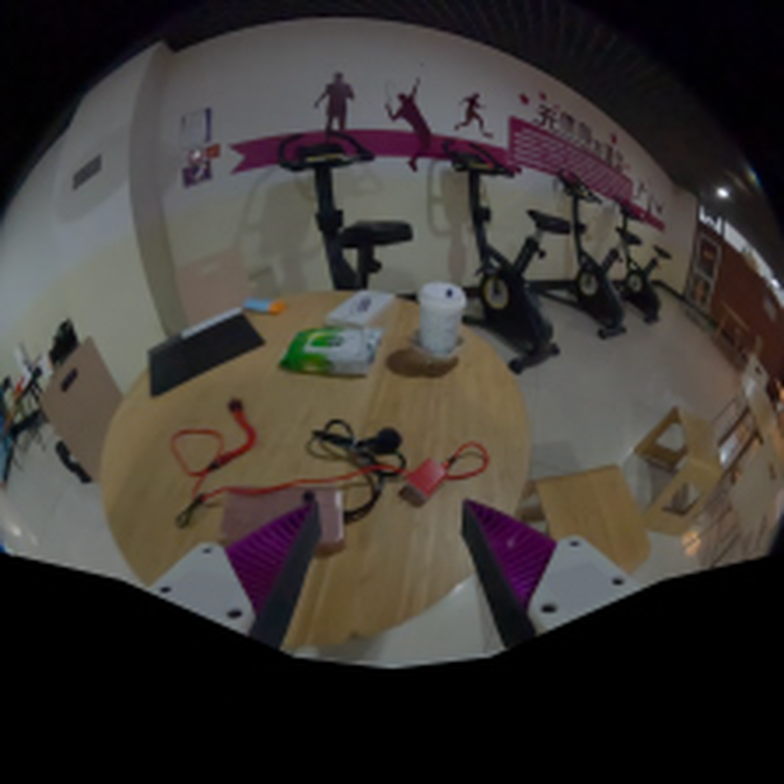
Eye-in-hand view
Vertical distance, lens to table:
375 millimeters
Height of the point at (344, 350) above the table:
40 millimeters
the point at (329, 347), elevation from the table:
41 millimeters
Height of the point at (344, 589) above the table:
0 millimeters
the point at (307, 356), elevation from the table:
31 millimeters
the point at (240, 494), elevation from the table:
30 millimeters
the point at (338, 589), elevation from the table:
0 millimeters
